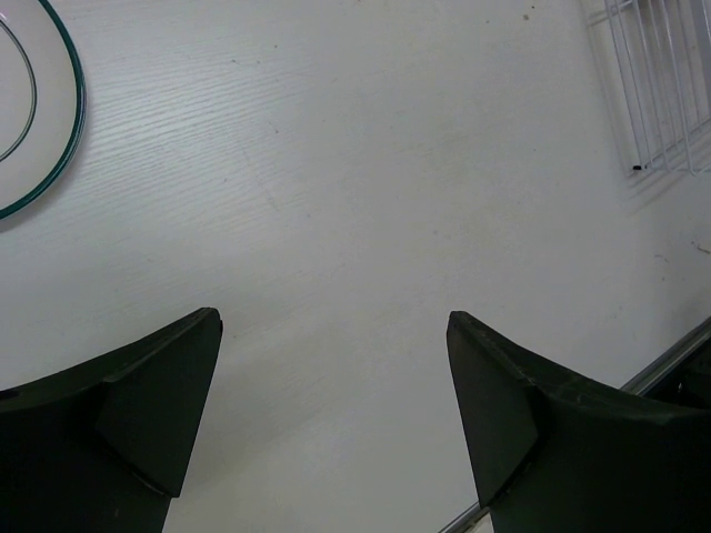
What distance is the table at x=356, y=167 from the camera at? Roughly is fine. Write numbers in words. three hundred eighty-six millimetres
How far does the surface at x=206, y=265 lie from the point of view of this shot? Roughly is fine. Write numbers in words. three hundred thirty-seven millimetres
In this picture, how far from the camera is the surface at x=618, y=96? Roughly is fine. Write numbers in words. five hundred thirty-two millimetres
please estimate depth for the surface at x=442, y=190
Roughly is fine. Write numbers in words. four hundred twenty-eight millimetres
